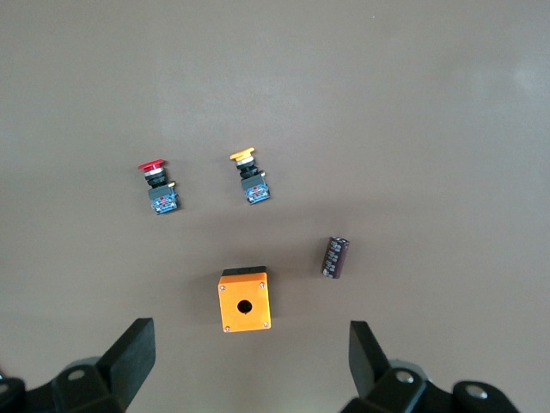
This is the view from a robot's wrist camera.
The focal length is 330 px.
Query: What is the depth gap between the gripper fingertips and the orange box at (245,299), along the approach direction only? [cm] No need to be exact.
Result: ~32 centimetres
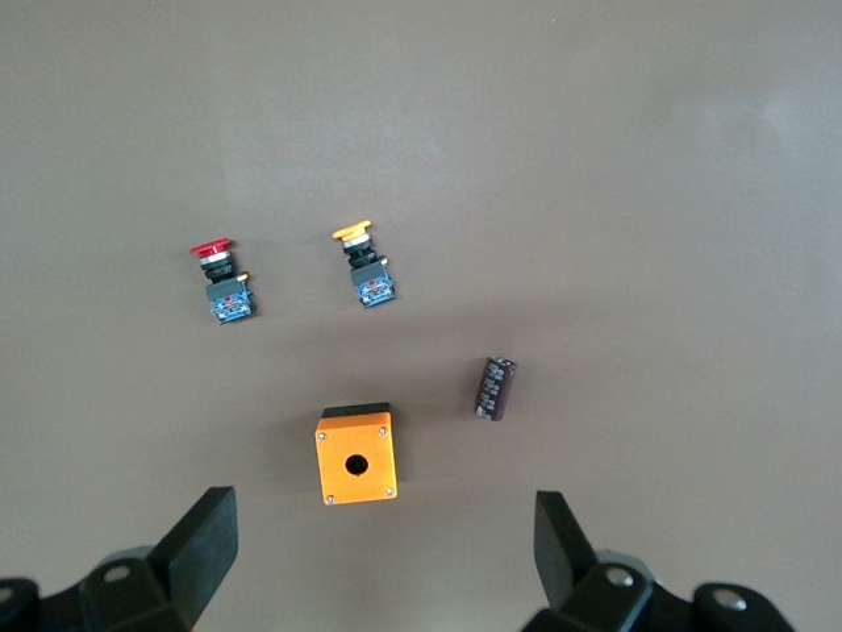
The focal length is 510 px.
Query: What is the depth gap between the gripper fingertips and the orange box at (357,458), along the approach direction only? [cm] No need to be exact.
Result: ~33 centimetres
